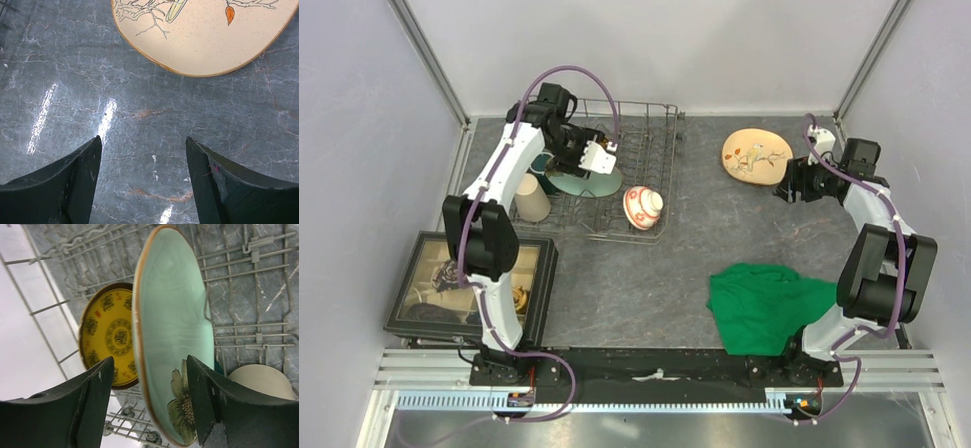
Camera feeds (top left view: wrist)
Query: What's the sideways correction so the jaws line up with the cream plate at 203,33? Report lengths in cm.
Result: 6.9 to the right
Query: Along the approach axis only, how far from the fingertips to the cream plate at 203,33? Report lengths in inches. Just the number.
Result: 5.5
